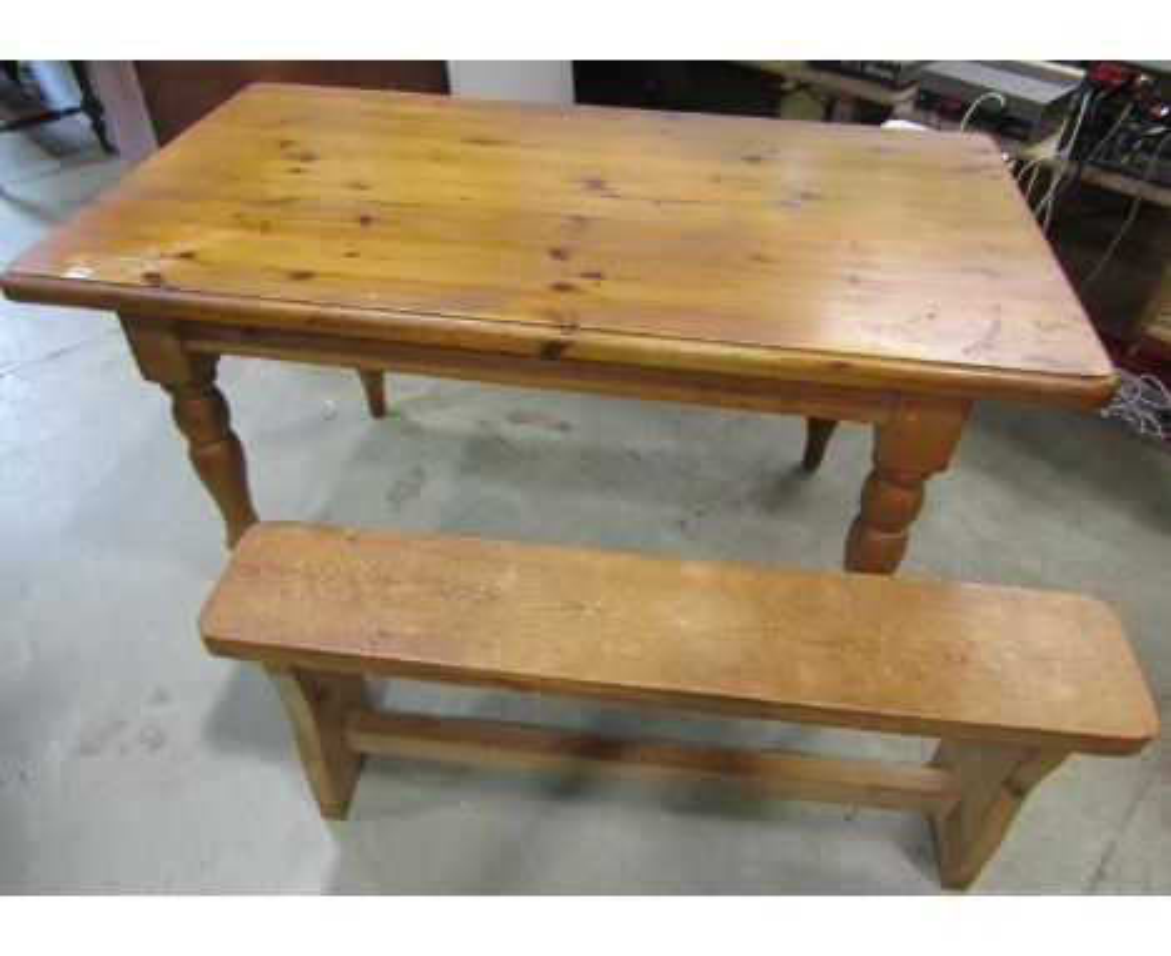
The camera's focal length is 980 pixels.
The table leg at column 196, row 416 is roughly 0.08 meters across.
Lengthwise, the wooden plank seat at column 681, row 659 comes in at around 1.17 meters.
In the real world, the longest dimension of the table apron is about 0.95 meters.
